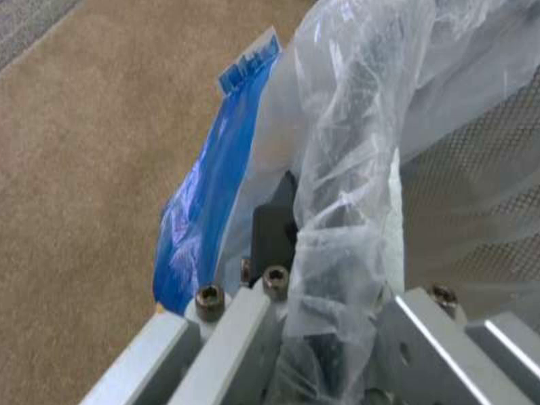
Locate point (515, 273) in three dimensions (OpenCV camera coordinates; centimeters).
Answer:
(14.9, 3.2, 19.7)

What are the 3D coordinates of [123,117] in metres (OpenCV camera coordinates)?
(-0.255, -0.111, 0.575)

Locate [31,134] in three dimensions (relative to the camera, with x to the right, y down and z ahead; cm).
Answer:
(-37.0, -7.9, 51.1)

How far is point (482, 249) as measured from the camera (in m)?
0.203

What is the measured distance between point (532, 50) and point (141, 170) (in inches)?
20.28

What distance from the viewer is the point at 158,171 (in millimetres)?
547

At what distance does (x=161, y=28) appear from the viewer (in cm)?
70.4

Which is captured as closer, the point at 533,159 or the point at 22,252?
the point at 533,159

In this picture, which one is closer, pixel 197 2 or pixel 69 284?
pixel 69 284

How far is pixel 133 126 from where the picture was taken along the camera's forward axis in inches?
22.49

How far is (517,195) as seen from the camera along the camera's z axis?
185mm

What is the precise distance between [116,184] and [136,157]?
5.0 centimetres

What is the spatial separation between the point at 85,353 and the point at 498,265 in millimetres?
433

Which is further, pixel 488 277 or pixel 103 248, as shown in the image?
pixel 103 248

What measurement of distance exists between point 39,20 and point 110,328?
0.489 meters

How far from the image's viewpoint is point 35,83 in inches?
21.88

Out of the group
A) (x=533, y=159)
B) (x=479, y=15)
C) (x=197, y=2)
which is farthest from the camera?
(x=197, y=2)

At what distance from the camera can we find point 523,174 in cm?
18.0

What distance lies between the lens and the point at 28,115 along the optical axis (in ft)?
1.723

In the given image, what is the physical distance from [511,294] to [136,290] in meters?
0.419

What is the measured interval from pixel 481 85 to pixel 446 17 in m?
0.041

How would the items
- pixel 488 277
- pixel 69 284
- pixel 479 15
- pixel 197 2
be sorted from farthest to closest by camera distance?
pixel 197 2
pixel 69 284
pixel 488 277
pixel 479 15

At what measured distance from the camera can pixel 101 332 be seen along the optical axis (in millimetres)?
418
